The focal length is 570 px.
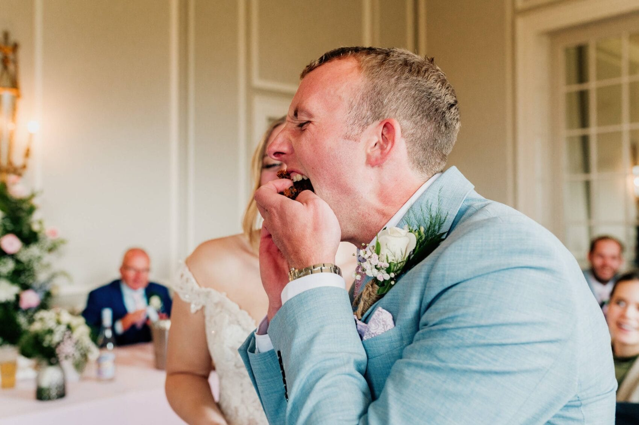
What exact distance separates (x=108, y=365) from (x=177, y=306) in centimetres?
104

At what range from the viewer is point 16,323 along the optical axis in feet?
12.2

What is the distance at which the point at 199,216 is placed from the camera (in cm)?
519

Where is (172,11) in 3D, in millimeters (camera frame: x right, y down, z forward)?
(-1318, -1805, 5062)

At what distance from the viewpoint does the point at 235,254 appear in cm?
199

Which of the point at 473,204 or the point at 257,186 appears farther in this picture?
the point at 257,186

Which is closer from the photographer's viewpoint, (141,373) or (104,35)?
(141,373)

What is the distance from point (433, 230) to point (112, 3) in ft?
15.1

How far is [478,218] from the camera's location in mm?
939

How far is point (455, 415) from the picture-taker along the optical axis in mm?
764

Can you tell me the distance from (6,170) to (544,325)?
4.49 m

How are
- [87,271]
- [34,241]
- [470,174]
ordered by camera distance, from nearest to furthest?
[34,241], [87,271], [470,174]

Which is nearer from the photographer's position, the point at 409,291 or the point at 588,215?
the point at 409,291

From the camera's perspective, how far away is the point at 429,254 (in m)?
0.94

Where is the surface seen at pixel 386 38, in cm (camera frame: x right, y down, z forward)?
(75, -195, 634)

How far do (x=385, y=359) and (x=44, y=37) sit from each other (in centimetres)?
453

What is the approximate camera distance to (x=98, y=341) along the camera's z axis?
117 inches

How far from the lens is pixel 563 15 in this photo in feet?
17.1

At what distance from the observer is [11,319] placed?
12.2 feet

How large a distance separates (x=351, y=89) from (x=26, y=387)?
2314mm

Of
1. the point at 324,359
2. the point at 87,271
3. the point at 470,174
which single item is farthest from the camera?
the point at 470,174

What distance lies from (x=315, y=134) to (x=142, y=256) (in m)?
3.59

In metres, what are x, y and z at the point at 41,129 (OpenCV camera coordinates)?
(-2.21, -0.66, 4.50)
